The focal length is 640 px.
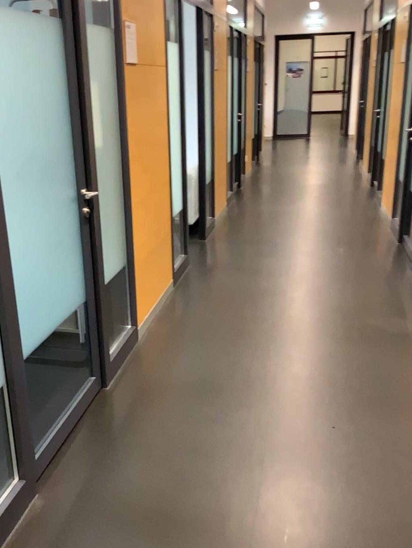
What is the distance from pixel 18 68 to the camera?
2321 mm

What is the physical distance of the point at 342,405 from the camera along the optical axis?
3.03 m

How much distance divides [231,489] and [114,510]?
0.45 m

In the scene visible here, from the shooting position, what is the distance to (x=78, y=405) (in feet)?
9.77

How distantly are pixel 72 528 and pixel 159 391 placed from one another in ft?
3.56

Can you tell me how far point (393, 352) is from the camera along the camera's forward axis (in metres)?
3.64

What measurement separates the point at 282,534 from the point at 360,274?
10.3ft

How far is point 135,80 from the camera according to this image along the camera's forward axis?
3780 millimetres

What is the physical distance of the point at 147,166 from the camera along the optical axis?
13.0 feet

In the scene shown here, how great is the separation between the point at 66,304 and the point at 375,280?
2.81m

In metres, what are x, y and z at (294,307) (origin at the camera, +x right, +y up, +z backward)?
(0.60, -0.23, -4.36)

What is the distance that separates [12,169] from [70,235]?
598 millimetres

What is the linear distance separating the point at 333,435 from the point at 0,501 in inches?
55.7

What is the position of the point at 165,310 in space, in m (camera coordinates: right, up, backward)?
(-0.28, -0.25, -4.32)

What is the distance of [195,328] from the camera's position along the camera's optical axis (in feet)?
13.2

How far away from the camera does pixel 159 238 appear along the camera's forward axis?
4.22 metres

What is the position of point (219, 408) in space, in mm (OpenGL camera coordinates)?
(65, -646, -3012)

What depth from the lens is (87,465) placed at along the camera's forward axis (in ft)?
8.39
